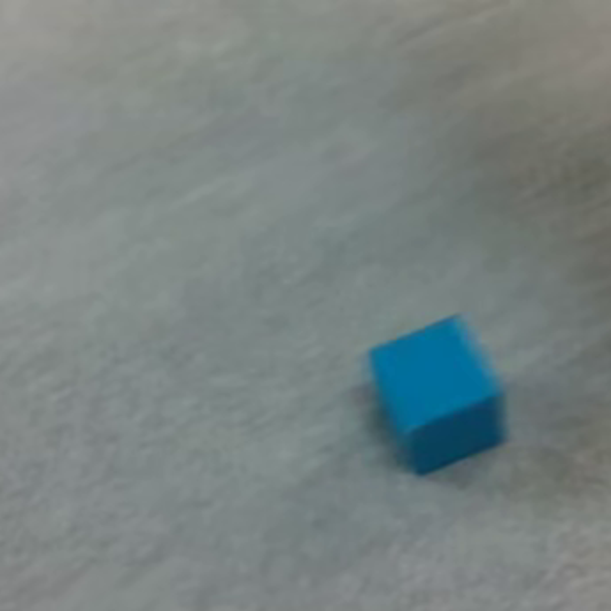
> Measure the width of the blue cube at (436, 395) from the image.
I'd put it at 3.8 cm.
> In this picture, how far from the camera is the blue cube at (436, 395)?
Roughly 34.8 cm from the viewpoint.
